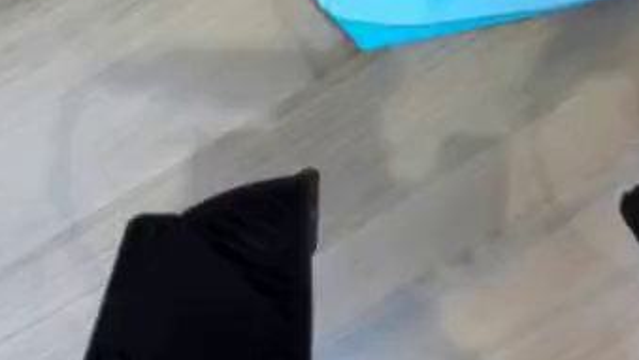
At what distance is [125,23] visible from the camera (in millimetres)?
403

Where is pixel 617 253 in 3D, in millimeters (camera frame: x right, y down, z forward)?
(190, 46, 442)

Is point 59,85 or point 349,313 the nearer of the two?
point 59,85

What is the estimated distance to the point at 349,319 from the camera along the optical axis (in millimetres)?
430

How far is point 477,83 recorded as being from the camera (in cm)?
42.5

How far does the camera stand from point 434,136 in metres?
0.426

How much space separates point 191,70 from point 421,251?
17.9cm

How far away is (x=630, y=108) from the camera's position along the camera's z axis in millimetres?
436

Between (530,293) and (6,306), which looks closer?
(6,306)

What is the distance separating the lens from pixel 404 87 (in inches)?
16.59

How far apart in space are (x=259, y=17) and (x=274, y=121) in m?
0.063

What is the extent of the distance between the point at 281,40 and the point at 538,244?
20.5cm

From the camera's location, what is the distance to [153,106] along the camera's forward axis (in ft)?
1.341

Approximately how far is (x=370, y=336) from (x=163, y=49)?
0.216m

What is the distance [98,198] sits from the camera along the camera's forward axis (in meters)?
0.411

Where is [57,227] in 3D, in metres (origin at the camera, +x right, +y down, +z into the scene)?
(-0.155, 0.028, 0.410)

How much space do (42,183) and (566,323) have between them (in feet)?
1.097

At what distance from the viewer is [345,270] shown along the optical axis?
0.427 m

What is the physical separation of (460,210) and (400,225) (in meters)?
0.039

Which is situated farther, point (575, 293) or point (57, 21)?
point (575, 293)

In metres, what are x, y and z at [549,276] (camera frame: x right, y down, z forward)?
(0.145, 0.060, 0.440)
